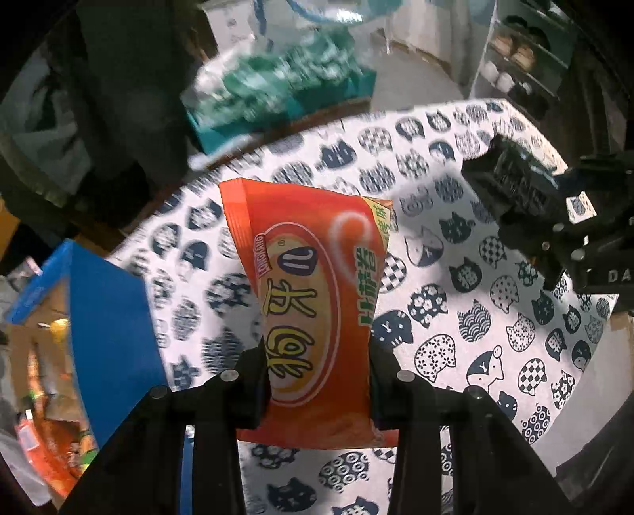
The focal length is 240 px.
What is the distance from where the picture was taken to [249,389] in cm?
7.4

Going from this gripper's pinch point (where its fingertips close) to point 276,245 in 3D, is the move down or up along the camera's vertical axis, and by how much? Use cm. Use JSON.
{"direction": "up", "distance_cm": 4.4}

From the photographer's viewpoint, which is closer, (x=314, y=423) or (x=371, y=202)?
(x=314, y=423)

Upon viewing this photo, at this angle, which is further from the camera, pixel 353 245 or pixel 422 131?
pixel 422 131

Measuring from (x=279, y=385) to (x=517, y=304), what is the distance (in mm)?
245

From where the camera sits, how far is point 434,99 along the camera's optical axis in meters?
0.860

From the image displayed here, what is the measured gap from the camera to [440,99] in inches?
33.85

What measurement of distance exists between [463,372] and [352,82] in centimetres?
45.6

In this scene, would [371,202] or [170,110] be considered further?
[170,110]

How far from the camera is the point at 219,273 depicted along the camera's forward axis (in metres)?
0.199

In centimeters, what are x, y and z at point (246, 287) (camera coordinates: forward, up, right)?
(19.9, -1.7, -5.8)

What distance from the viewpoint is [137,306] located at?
183 millimetres

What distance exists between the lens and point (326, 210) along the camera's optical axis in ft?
0.352

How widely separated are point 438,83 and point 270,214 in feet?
4.730

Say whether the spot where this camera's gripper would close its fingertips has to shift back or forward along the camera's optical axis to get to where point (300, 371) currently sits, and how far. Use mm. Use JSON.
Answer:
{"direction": "back", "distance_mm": 48}

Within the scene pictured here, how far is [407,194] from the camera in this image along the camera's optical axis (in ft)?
0.768

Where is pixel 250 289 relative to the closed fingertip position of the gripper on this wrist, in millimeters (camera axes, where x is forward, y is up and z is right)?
(68, 16, -54)

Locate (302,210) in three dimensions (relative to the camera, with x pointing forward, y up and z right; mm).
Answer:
(105, 25, -6)

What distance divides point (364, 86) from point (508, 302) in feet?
1.399

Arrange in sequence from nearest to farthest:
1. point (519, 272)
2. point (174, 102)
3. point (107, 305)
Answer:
point (107, 305) → point (519, 272) → point (174, 102)

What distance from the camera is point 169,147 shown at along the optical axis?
0.275 m

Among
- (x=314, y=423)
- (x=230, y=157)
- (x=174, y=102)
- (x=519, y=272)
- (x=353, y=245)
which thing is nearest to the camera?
(x=314, y=423)

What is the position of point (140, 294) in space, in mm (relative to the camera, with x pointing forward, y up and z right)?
(195, -27, -174)

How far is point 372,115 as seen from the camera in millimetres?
248

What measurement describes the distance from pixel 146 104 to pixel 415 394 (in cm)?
39.8

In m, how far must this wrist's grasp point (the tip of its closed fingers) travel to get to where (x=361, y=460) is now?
0.124
